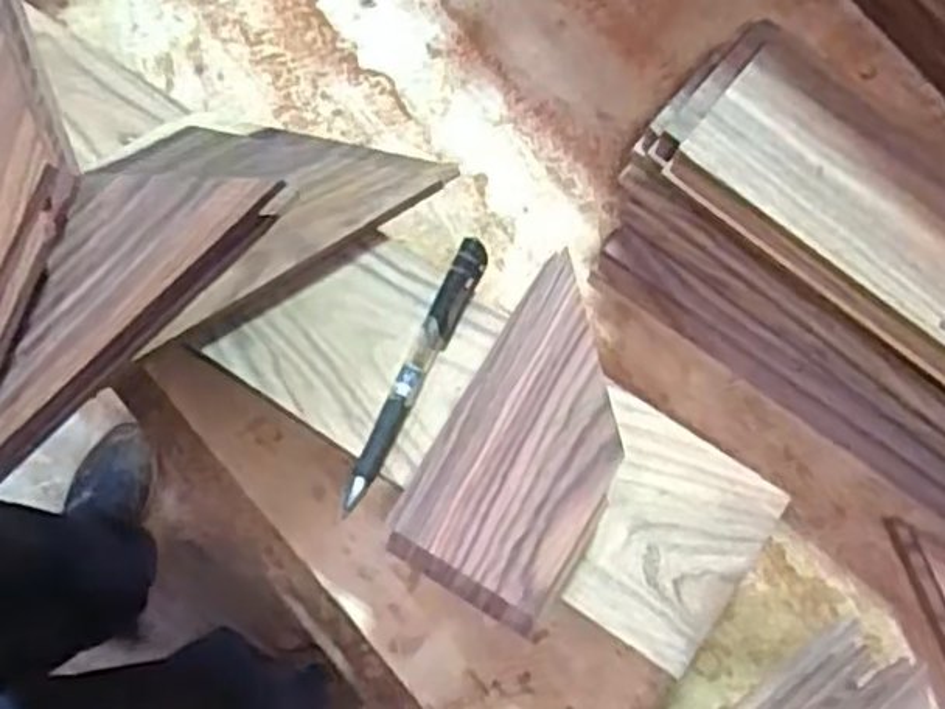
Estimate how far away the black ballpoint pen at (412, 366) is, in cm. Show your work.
Opposite edges: (480, 240), (346, 514)
Physical span across the line of sight ≈ 14.2 cm
Apparent span = √((480 - 346)² + (514 - 240)²) = 305 px
Focal length ≈ 1000 px
Depth = focal length · physical span / apparent span = 1000 · 14.2 / 305 = 46.6 cm
